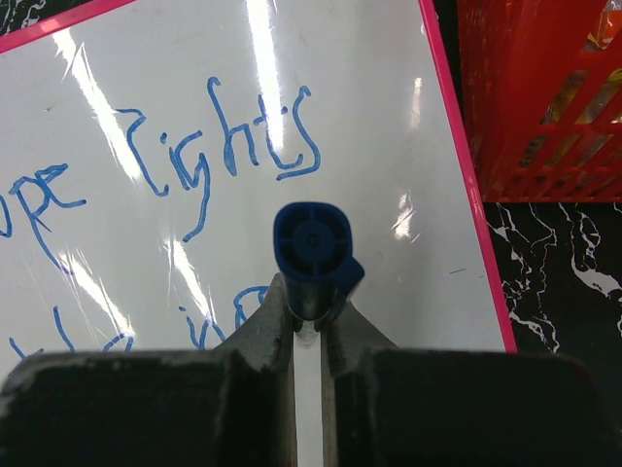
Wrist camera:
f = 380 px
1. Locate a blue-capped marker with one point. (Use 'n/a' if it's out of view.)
(311, 248)
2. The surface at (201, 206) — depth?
Close to 19.4 cm.
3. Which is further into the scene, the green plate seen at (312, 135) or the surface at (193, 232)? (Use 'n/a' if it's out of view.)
n/a
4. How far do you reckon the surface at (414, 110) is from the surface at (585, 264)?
I'd say 18.7 cm.
